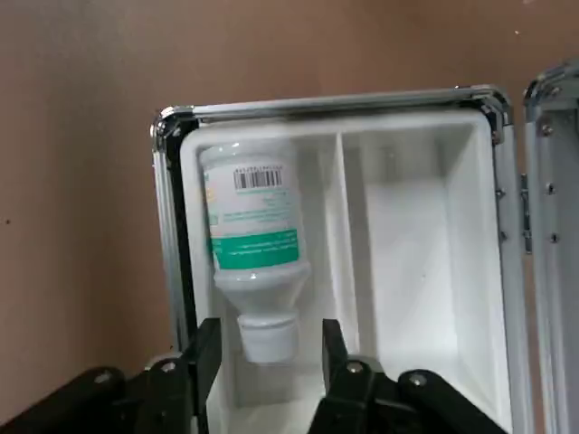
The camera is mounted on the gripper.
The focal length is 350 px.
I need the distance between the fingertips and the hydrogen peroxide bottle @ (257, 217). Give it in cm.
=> approximately 5.3cm
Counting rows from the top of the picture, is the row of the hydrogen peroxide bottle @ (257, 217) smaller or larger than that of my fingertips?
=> smaller
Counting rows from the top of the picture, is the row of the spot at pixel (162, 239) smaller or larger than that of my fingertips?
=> smaller
